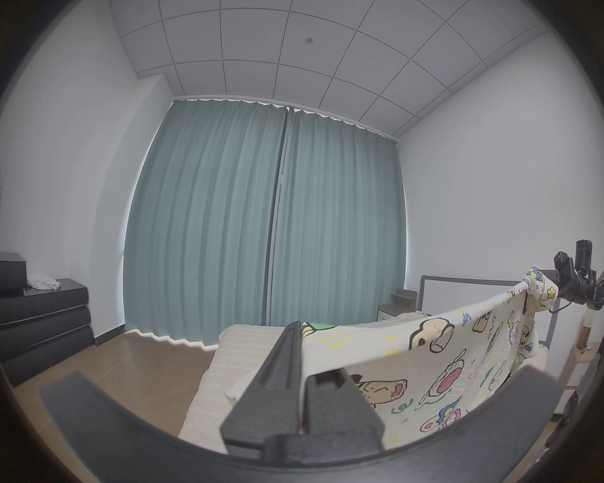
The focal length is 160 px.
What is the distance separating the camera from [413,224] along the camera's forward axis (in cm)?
185.0

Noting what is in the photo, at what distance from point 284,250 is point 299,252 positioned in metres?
0.148

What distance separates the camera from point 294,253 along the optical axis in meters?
1.586

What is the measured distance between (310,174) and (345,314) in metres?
1.575

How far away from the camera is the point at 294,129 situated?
5.701 feet

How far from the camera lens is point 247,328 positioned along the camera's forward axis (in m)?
1.141

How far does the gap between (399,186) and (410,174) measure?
23.2 cm

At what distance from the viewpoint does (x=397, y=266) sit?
1.898 meters

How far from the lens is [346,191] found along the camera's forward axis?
179.9cm

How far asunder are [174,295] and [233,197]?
1147mm

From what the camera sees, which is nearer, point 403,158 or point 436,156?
point 436,156

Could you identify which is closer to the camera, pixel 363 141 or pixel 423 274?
pixel 423 274

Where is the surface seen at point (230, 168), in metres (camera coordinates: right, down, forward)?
(-0.735, -0.749, 1.511)

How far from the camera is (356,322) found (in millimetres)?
1666

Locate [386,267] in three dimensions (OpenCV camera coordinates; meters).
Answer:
(1.036, 0.315, 1.846)

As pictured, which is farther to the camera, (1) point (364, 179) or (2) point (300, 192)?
(1) point (364, 179)

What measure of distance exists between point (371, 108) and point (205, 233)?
249.1 cm

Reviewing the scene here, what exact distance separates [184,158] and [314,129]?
156.6cm

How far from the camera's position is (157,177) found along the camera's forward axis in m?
1.317

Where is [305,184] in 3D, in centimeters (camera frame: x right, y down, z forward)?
(4.7, -60.9, 168.6)

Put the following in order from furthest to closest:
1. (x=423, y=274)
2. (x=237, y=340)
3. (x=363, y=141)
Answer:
(x=363, y=141) > (x=423, y=274) > (x=237, y=340)

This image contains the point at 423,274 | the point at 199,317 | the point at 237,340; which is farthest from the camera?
the point at 423,274

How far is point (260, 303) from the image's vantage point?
1.459m
